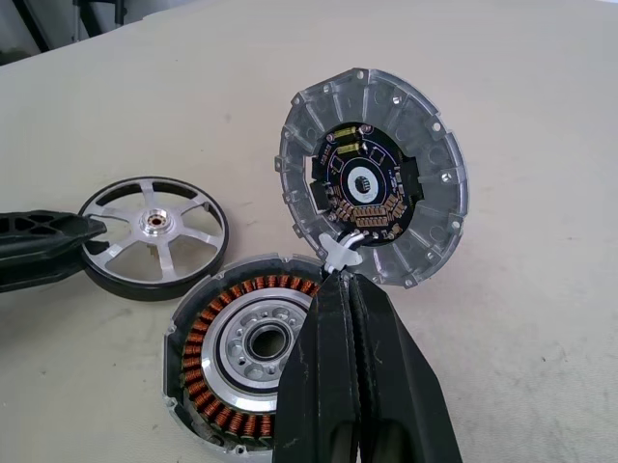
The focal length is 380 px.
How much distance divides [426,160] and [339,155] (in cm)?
4.1

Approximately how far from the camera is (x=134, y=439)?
167 mm

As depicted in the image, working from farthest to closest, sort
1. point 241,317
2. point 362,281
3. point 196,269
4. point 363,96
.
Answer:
point 196,269 → point 241,317 → point 363,96 → point 362,281

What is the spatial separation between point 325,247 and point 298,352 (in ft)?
0.350

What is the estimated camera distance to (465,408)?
16.0cm

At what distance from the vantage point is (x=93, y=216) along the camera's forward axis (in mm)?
236

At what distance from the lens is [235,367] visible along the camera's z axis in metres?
0.160

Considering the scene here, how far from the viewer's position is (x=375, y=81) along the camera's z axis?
0.131m

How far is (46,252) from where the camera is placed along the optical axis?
190 mm

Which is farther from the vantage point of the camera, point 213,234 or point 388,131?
point 213,234

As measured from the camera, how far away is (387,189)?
15.0cm

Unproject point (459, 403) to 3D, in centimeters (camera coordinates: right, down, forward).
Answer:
(6.7, 7.5, 16.2)

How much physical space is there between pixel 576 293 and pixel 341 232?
0.133 m

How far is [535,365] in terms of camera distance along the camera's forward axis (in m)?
0.171

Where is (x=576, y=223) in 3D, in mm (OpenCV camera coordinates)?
(168, -4, 232)

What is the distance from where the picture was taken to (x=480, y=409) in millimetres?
160

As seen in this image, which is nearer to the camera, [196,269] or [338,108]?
[338,108]

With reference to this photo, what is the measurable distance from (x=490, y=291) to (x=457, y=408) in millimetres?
68

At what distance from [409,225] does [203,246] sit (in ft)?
0.445

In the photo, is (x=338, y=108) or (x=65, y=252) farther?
(x=65, y=252)

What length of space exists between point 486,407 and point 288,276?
0.104 m

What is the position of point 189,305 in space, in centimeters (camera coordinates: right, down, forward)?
(-5.4, 3.6, 18.0)

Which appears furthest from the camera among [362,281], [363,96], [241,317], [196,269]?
[196,269]
